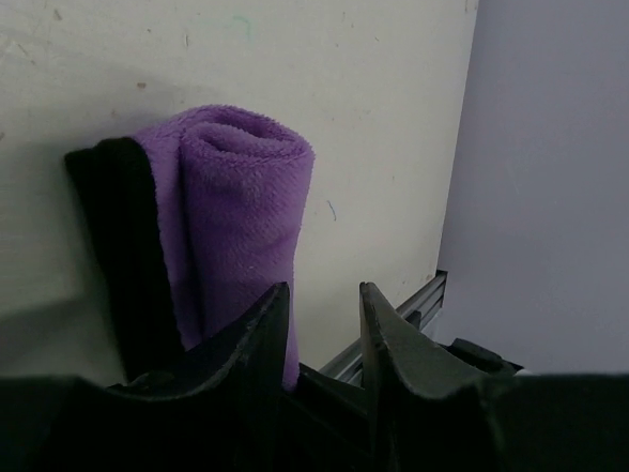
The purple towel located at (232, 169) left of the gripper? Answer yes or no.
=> Yes.
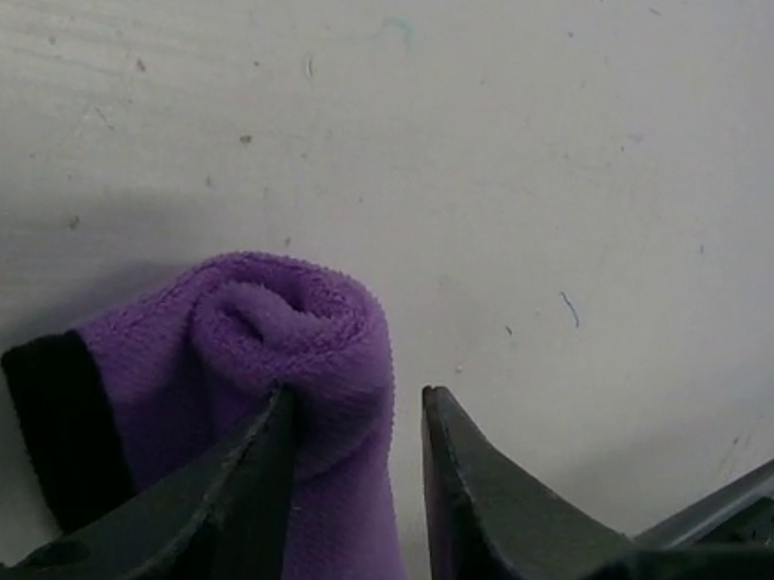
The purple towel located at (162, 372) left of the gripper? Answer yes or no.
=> Yes.
